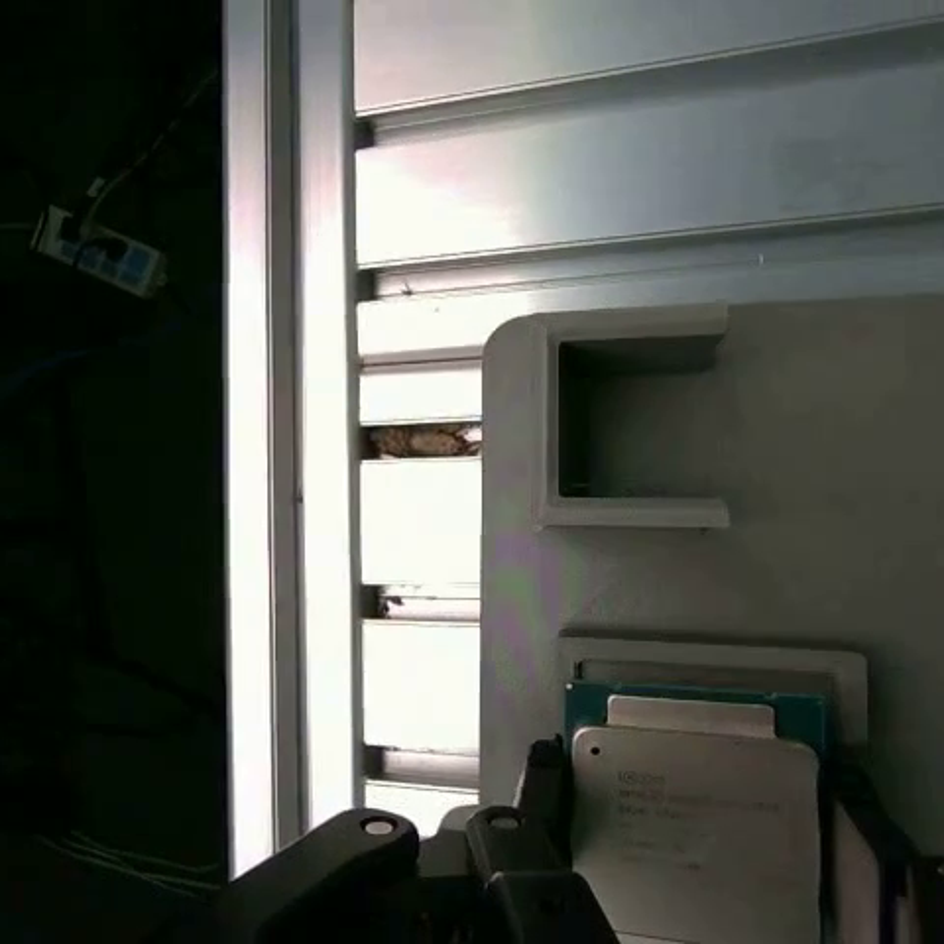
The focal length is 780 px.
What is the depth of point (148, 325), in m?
1.081
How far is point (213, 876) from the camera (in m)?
1.043
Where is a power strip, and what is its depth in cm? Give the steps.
Location: (140, 266)
Edges: (91, 276), (110, 231)
Span in pixels = sqrt((110 - 91)^2 + (276 - 231)^2) = 49 px
Actual span: about 7.0 cm
Distance = focal length * actual span / span in pixels = 780 * 7.0 / 49 = 111.4 cm
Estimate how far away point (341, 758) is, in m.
0.188
